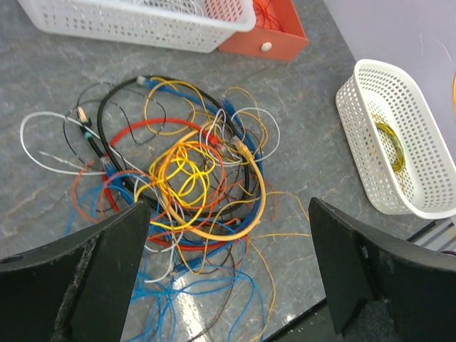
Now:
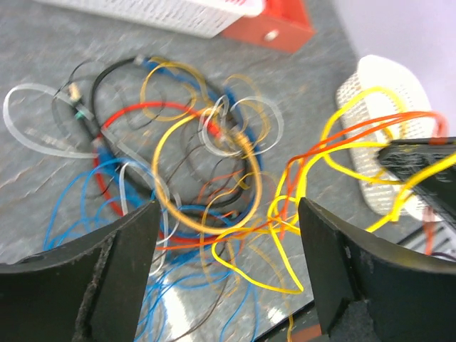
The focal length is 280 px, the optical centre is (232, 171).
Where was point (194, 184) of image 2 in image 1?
[198, 194]
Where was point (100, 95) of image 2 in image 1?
[106, 115]
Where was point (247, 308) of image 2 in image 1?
[255, 311]
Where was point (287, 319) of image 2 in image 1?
[295, 321]
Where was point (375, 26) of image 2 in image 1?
[371, 28]
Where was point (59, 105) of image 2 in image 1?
[69, 127]
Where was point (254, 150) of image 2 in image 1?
[254, 158]
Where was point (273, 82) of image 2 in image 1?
[271, 90]
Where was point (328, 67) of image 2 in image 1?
[326, 71]
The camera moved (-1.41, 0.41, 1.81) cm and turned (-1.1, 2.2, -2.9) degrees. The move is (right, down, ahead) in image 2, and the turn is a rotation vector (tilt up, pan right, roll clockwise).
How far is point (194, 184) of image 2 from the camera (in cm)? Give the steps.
In image 1: (198, 194)
Lens distortion: small
With the camera's turn undone = (198, 194) rotated by (1.1, -2.2, 2.9) degrees = (186, 187)
Parallax in x = 186 − 194 = -8 px, too small to triangulate
Depth ≈ 39.5 cm
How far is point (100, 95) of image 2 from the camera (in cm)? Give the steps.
In image 1: (106, 115)
Lens distortion: small
With the camera's turn undone = (106, 115) rotated by (1.1, -2.2, 2.9) degrees = (95, 102)
Parallax in y = 102 − 95 = 7 px, too small to triangulate
Depth ≈ 36.9 cm
